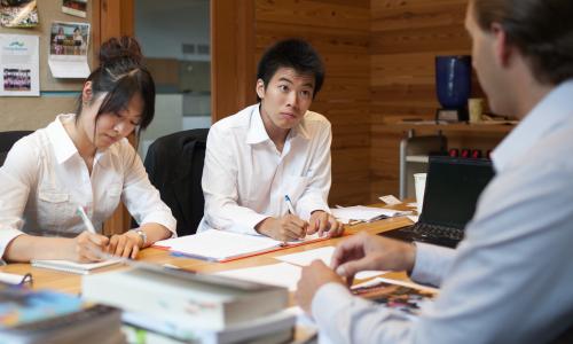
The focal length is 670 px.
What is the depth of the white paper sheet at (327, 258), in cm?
172.4
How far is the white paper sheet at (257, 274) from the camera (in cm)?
152.7
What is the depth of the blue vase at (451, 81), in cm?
386.9
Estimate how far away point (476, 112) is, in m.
3.770
